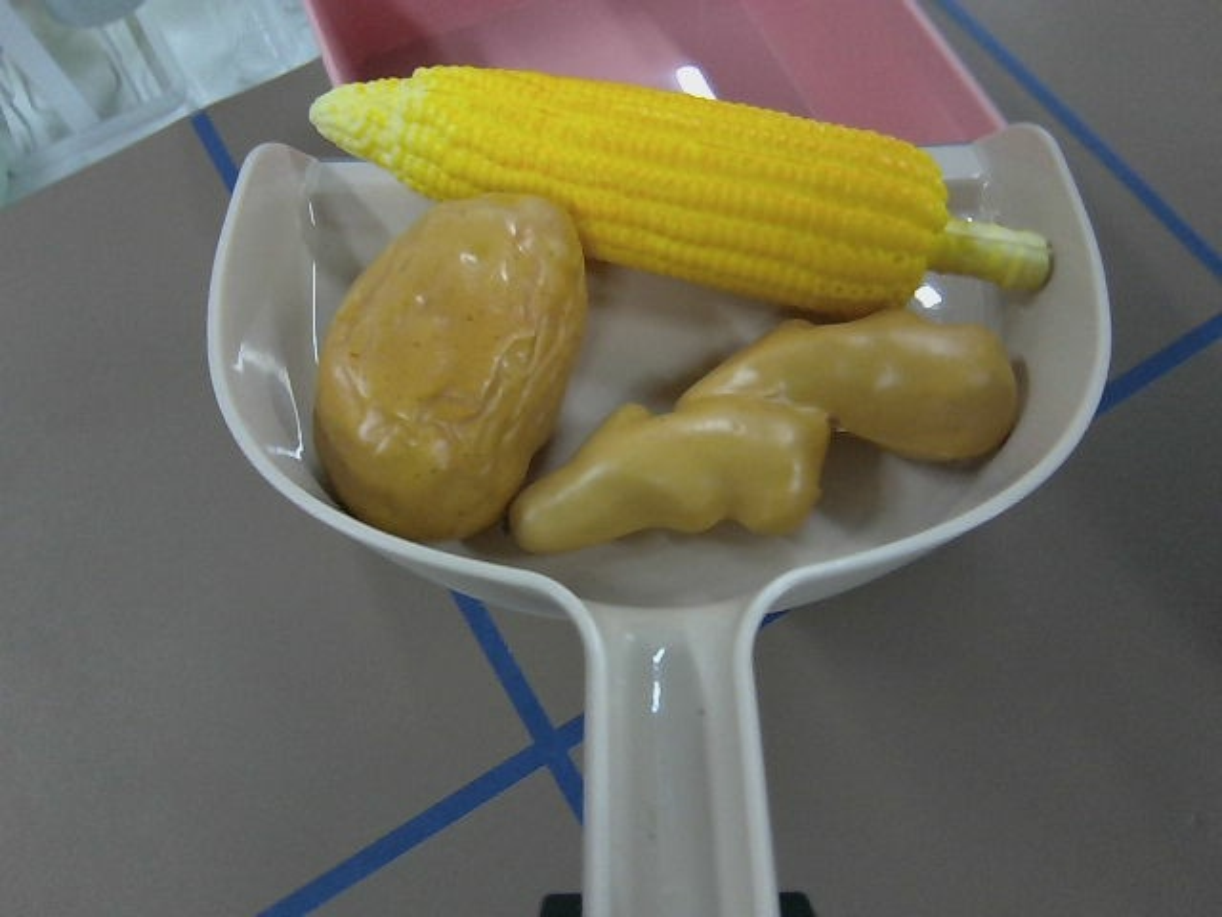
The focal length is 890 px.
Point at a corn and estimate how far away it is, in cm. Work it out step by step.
Location: (821, 218)
Opposite edges: (326, 93), (1047, 273)
Size in pixels = √((1047 - 326)² + (273 - 93)²) = 743 px
Physical size ≈ 18.5 cm
Depth = focal length · physical size / size in pixels = 890 · 18.5 / 743 = 22.2 cm
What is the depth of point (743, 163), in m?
0.205
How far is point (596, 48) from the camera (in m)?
0.487
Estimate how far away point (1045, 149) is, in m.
0.236
